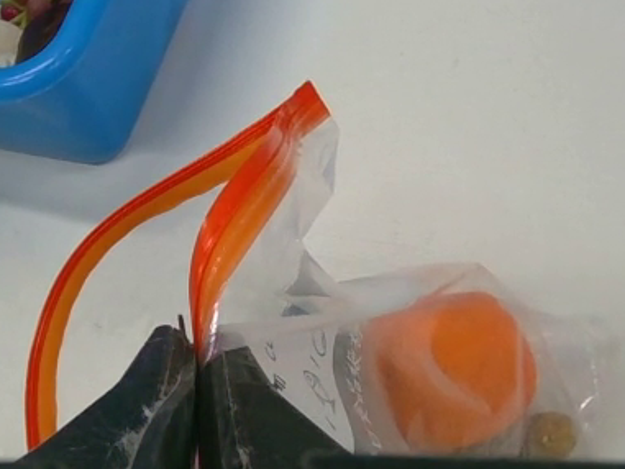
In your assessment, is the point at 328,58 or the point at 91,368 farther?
the point at 328,58

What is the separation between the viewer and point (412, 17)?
0.46 meters

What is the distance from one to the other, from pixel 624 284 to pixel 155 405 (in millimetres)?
316

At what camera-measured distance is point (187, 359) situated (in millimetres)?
129

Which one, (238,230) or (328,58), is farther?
(328,58)

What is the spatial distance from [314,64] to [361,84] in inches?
1.36

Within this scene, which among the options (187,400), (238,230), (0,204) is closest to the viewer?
(187,400)

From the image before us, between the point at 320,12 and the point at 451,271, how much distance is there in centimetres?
20.1

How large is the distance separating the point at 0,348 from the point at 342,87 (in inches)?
10.12

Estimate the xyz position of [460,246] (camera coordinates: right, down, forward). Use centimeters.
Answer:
(7.5, 0.7, 38.5)

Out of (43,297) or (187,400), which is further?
(43,297)

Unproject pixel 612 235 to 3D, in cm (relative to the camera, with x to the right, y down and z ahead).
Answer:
(14.7, 0.1, 37.7)

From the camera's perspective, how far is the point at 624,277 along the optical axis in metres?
0.37

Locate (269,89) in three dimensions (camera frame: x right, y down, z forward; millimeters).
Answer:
(-28, -91, 448)

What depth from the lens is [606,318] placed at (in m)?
0.36

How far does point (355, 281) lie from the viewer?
353 mm

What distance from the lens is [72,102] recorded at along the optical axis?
0.36m

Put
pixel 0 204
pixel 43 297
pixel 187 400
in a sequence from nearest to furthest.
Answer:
pixel 187 400, pixel 43 297, pixel 0 204

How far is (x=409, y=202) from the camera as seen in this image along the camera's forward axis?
0.40 meters

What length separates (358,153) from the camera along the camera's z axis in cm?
41.9

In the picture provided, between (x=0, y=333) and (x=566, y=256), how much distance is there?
1.030 ft

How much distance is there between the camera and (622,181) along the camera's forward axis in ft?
1.28

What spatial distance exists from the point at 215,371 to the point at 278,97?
34.3cm
